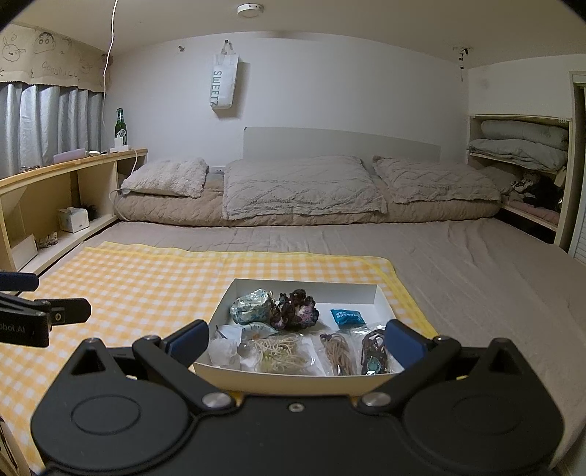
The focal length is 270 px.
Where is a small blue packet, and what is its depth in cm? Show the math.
Location: (347, 316)
Endpoints: (333, 318), (362, 318)
Apparent size = 362 - 333 = 29 px
True size ≈ 5.6 cm
Distance = focal length * true size / apparent size = 270 * 5.6 / 29 = 52.1 cm
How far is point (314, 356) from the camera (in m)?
0.423
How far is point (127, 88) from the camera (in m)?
1.098
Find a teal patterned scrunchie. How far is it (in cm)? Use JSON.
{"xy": [253, 305], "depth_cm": 47.5}
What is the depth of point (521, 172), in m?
1.210
